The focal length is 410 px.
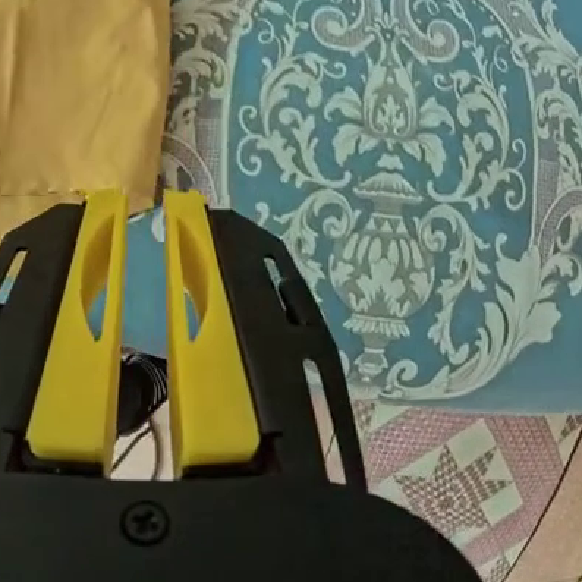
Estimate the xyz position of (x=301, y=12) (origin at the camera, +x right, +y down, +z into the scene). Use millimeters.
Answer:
(21, -201, 264)

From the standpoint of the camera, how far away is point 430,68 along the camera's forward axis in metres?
0.272

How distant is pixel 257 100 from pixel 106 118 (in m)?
0.111

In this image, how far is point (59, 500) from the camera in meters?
0.046

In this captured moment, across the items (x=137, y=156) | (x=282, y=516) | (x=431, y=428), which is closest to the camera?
(x=282, y=516)

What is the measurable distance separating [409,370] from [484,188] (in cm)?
13.4

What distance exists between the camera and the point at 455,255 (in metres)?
0.287

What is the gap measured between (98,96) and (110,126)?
2.6 centimetres

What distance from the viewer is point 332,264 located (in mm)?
284

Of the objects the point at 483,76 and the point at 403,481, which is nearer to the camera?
the point at 483,76

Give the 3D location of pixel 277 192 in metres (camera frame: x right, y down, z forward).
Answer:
(-0.008, -0.066, 0.278)

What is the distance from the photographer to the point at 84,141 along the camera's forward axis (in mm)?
253

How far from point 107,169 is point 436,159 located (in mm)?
233

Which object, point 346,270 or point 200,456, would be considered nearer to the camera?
point 200,456

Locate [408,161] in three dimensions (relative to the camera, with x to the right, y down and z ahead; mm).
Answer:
(85, -84, 279)

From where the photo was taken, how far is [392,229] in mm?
284

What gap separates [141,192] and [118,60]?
0.327 feet

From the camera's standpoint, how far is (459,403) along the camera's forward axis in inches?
12.09

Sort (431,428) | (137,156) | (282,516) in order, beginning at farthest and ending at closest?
(431,428)
(137,156)
(282,516)

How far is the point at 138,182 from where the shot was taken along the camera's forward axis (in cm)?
26.1

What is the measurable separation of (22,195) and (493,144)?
0.364 meters

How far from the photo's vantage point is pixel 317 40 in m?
0.267

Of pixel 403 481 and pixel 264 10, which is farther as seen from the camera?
pixel 403 481
